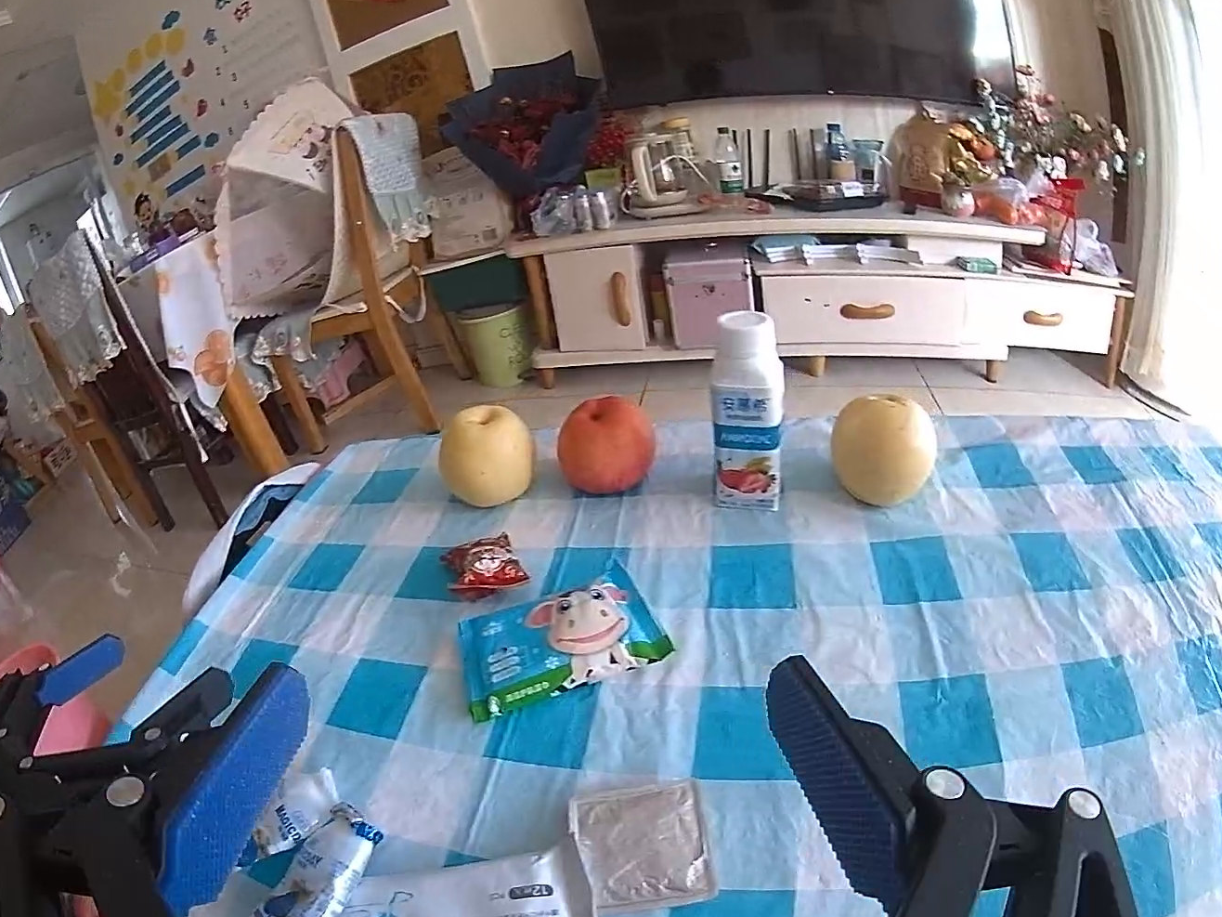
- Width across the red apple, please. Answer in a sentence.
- The estimated width of the red apple is 0.075 m.
